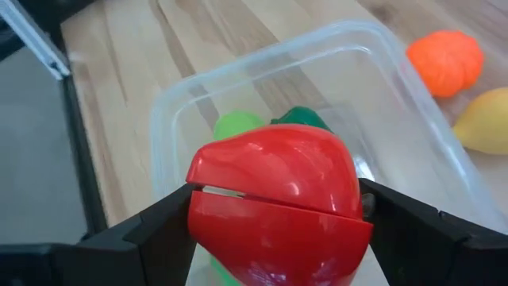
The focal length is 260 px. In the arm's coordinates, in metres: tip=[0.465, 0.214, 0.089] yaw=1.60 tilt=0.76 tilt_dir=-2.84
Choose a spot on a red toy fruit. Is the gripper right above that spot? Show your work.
Red toy fruit: pixel (273, 198)
Spot straight below the gripper: (279, 188)
Gap right in the picture ≈ 0.003 m
Gap up in the picture ≈ -0.010 m
Picture right, in the arm's axes = (cos(yaw), sin(yaw)) = (cos(1.60), sin(1.60)) = (-0.029, 1.000)
Picture up, in the arm's axes = (-sin(yaw), cos(yaw)) = (-1.000, -0.029)
Move = gap right * picture right + gap up * picture up = 0.003 * (-0.029, 1.000) + (-0.010) * (-1.000, -0.029) = (0.010, 0.003) m
Goal = tip + move = (0.465, 0.214) + (0.010, 0.003) = (0.475, 0.217) m
Distance to move = sqrt(0.010^2 + 0.003^2) = 0.010 m
Lined up (within 0.02 m)? 0.010 < 0.02, so yes
